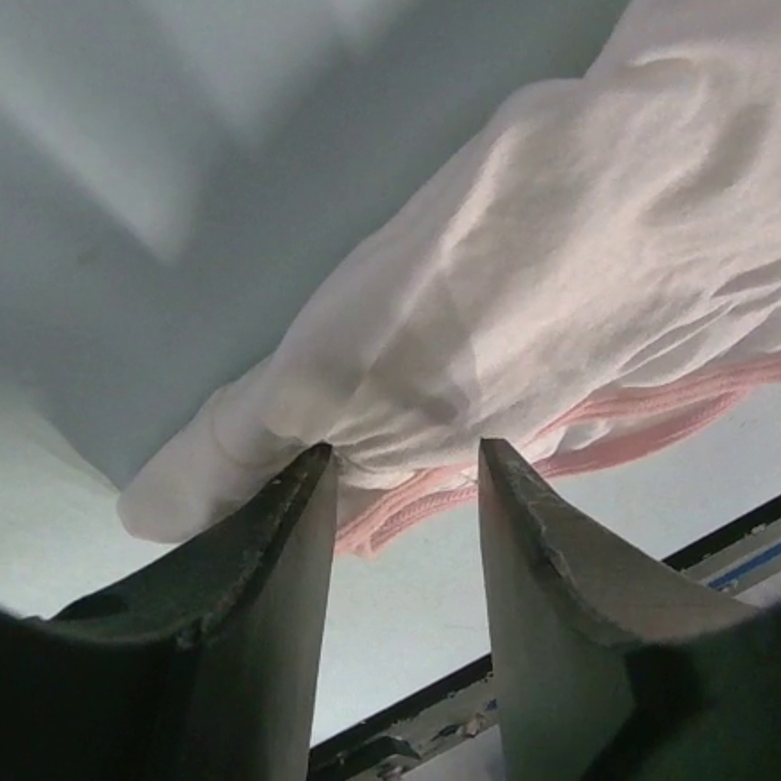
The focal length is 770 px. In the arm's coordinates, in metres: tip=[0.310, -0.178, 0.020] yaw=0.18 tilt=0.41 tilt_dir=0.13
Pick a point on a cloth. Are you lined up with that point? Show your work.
Cloth: pixel (747, 212)
Spot straight below the gripper: (400, 454)
Offset right in the picture ≈ 0.061 m
Offset up in the picture ≈ 0.044 m
Picture right, in the arm's axes = (cos(yaw), sin(yaw)) = (cos(0.18), sin(0.18)) = (0.984, 0.179)
Picture up, in the arm's axes = (-sin(yaw), cos(yaw)) = (-0.179, 0.984)
Move = offset right * picture right + offset up * picture up = 0.061 * (0.984, 0.179) + 0.044 * (-0.179, 0.984) = (0.052, 0.054) m
New position = tip + move = (0.310, -0.178) + (0.052, 0.054) = (0.362, -0.124) m
Length of the move = sqrt(0.052^2 + 0.054^2) = 0.075 m
Lined up (within 0.02 m)? 0.075 >= 0.02, so no
